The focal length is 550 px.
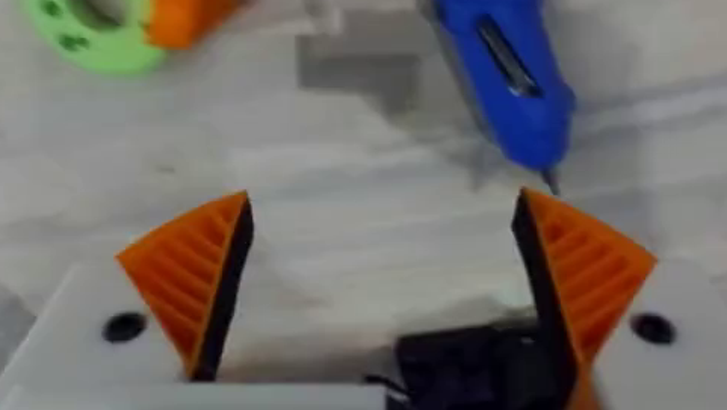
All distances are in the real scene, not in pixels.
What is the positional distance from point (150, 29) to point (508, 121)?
18.3 cm

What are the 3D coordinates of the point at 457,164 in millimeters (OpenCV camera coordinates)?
(61, -27, 356)

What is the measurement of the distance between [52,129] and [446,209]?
0.874ft

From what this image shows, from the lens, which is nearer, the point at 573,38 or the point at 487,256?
the point at 573,38

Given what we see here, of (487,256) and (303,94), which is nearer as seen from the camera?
(303,94)

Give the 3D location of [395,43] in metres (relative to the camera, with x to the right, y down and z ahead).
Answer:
(0.019, -0.095, 0.320)

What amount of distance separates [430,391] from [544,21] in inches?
11.07

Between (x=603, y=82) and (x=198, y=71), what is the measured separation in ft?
0.800

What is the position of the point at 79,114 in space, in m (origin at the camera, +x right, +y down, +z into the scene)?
(-0.183, -0.059, 0.358)

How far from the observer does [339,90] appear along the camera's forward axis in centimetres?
33.7

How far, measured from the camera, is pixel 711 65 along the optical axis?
31.2 cm

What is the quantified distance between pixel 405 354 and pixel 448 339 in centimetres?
3.5

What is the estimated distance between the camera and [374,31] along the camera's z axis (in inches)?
12.48

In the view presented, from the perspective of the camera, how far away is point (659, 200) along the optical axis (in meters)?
0.358

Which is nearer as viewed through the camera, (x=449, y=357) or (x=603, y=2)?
(x=603, y=2)

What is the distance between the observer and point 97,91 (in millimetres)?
349

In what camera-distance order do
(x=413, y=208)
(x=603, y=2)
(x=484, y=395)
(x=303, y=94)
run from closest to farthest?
1. (x=603, y=2)
2. (x=303, y=94)
3. (x=413, y=208)
4. (x=484, y=395)

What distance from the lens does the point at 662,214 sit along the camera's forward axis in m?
0.363

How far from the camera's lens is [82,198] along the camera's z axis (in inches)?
15.44

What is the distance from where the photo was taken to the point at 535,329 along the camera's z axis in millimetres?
407

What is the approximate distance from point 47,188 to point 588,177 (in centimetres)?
36.8

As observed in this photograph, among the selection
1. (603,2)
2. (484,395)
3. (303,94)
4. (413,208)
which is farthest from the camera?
(484,395)

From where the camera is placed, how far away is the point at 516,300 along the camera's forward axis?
40.9 cm
